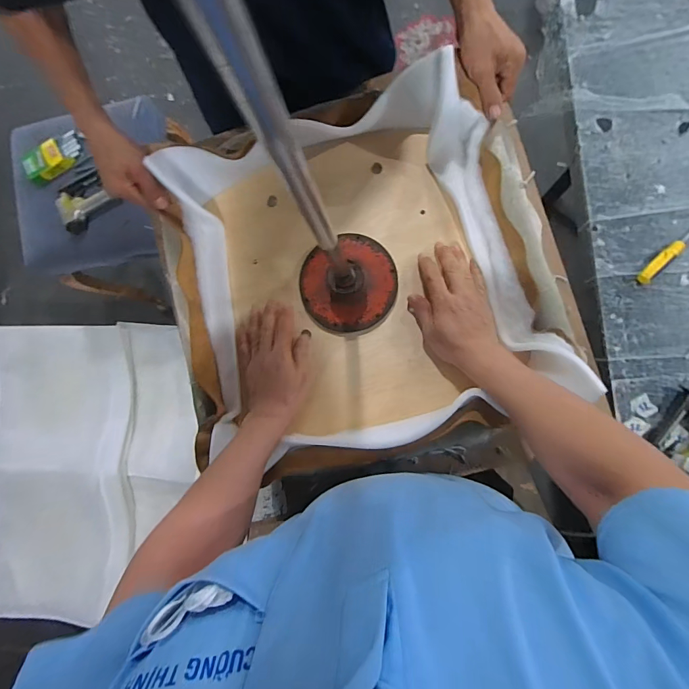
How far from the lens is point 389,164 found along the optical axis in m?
0.591

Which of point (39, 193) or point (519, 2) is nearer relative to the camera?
point (39, 193)

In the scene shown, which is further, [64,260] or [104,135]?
[64,260]

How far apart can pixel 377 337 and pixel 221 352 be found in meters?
0.252

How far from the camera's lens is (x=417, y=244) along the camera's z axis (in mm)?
581

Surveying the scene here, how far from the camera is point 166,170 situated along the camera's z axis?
0.555 m

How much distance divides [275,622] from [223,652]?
3.1 cm

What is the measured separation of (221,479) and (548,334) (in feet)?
1.511

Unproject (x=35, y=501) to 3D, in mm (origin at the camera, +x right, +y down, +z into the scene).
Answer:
(-1201, 611, 1507)

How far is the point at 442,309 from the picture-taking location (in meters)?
0.529

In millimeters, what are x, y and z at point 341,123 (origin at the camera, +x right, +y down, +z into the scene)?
(-4, -332, 583)

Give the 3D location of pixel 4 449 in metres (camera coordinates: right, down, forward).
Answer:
(-1.368, 0.421, 1.560)

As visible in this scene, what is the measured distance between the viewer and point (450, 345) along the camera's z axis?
51.7 cm

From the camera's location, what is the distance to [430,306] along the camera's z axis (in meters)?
0.552

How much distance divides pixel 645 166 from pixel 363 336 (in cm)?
78.9

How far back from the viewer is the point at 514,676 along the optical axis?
0.181m

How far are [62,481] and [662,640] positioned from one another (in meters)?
1.856

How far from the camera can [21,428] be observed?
1565 mm

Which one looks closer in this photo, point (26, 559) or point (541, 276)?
point (541, 276)

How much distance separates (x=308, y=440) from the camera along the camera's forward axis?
1.808ft

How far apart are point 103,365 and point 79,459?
37.2 centimetres

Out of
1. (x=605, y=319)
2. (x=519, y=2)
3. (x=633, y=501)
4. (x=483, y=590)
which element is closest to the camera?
(x=483, y=590)

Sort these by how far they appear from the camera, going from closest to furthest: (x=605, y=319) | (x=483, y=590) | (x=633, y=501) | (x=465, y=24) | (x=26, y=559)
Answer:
(x=483, y=590)
(x=633, y=501)
(x=465, y=24)
(x=605, y=319)
(x=26, y=559)
